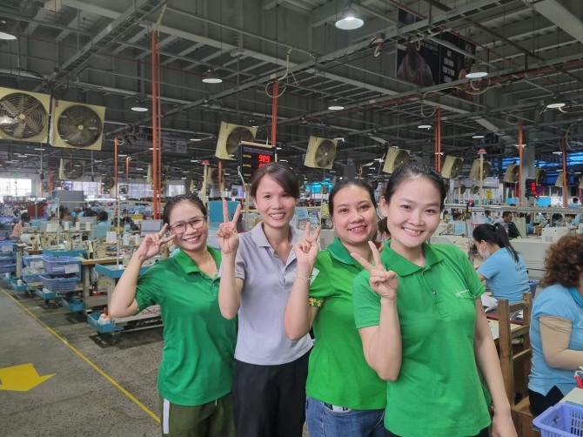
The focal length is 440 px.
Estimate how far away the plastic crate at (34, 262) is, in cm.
738.3
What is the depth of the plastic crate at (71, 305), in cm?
676.2
